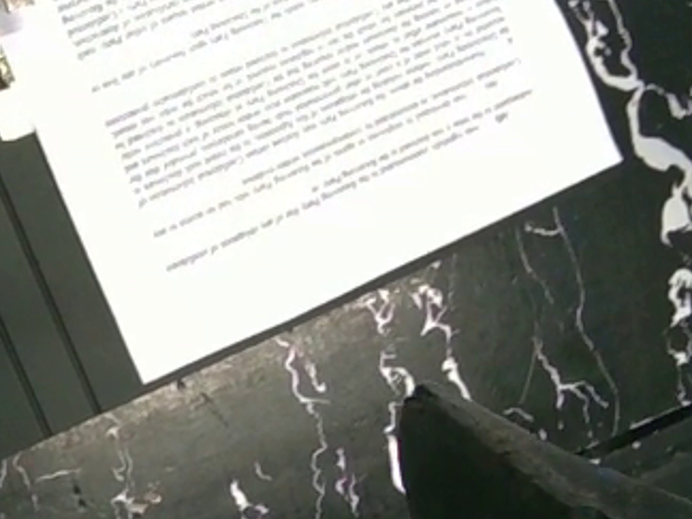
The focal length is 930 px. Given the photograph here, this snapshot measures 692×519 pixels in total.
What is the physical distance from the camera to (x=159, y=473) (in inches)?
13.27

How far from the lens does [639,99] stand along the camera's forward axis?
41.0 cm

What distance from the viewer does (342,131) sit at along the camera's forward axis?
0.357 meters

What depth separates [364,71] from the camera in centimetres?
36.1

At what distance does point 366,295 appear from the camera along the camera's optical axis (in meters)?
0.367

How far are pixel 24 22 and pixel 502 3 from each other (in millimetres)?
183

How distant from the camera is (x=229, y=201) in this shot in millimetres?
339

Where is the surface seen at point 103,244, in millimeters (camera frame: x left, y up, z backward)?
(86, 6, -322)

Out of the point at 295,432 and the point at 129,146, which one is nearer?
the point at 129,146

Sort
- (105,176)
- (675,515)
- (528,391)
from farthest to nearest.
(528,391), (105,176), (675,515)

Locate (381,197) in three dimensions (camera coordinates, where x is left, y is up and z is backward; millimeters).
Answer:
(-12, 23, -364)

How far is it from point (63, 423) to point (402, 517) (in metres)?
0.143

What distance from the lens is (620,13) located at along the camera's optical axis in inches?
15.95

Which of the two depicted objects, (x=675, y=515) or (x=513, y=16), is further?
(x=513, y=16)

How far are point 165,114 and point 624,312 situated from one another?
209 millimetres

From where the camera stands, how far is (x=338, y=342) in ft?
1.193

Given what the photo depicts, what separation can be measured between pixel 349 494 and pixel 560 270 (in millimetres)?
125

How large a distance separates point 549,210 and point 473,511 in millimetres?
285

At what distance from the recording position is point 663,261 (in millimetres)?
419

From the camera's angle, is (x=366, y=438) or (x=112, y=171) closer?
(x=112, y=171)

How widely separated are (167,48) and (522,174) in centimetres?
14.9

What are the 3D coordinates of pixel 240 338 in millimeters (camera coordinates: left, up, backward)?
(40, -29, -344)

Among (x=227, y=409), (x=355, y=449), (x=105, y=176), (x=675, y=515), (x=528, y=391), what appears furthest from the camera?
(x=528, y=391)
